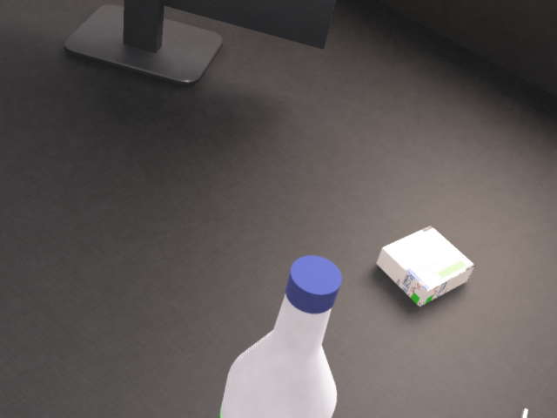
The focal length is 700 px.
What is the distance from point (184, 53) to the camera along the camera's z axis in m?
1.116

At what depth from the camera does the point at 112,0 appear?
1.225 m

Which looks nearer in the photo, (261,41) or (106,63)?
(106,63)

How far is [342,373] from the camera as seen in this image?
0.723m

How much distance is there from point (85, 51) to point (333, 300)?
0.798 meters

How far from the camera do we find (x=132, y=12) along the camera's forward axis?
1066 mm

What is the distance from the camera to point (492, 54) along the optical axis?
1289mm

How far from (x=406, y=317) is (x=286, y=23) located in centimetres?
49.0

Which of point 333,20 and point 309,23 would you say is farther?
point 333,20

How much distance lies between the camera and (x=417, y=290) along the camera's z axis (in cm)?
80.4

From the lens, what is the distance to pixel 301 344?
1.381 ft

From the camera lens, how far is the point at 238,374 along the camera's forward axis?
46.3 cm

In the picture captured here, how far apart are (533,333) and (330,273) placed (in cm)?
49.6

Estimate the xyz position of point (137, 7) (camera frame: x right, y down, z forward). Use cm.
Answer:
(-21.2, -30.4, 105.8)

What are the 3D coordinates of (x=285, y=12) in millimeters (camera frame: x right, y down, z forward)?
(11, -290, 1036)

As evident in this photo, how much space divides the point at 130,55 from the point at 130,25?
45 mm

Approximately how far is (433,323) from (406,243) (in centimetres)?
10.3

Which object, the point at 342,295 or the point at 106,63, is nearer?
the point at 342,295

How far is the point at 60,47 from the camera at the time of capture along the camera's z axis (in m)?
1.086

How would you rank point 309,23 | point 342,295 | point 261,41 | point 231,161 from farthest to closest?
1. point 261,41
2. point 309,23
3. point 231,161
4. point 342,295

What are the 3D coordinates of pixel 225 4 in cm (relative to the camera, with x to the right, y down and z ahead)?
(-7.9, -30.6, 105.0)

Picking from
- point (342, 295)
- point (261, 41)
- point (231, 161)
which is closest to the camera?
point (342, 295)

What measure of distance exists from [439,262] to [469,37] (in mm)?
633
